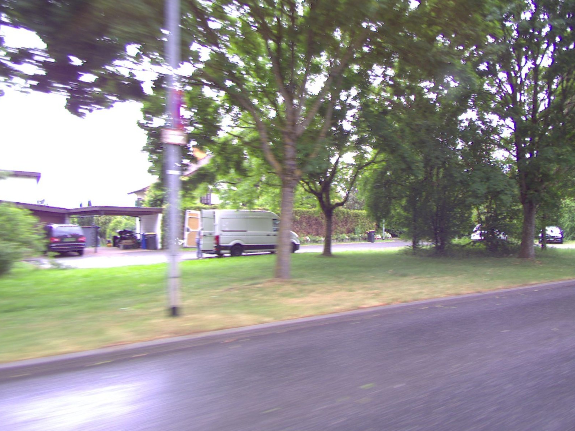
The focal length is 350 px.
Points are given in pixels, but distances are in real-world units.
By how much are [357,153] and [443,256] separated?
5.58m

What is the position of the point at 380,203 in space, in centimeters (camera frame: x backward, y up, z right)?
(-1877, 62, 493)

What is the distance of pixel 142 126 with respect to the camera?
9.24m

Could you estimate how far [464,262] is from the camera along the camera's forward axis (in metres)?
12.4

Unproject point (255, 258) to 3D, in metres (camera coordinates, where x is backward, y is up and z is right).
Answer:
(-13.46, -1.57, -1.22)

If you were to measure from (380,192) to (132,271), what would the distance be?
12026mm

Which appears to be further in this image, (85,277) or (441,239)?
(441,239)

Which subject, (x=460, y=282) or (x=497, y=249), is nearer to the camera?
(x=460, y=282)

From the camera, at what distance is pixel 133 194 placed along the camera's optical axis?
151ft

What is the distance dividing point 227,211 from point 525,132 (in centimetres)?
1349

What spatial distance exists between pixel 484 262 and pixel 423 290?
671 centimetres

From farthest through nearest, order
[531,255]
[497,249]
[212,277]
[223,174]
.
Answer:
[497,249] → [531,255] → [223,174] → [212,277]

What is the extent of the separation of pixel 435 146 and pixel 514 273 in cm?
474

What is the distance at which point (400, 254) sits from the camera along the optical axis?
53.8ft

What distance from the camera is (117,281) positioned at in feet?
28.3

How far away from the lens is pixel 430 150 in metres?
11.8

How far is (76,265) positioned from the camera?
12278mm

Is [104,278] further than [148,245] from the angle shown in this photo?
No

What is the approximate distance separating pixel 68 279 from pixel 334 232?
2577cm

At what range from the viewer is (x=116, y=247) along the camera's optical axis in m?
22.6

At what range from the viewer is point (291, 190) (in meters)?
8.34

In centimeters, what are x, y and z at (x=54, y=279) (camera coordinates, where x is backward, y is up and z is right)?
(-896, -155, -584)

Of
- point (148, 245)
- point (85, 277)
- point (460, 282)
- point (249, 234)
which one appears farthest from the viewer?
point (148, 245)
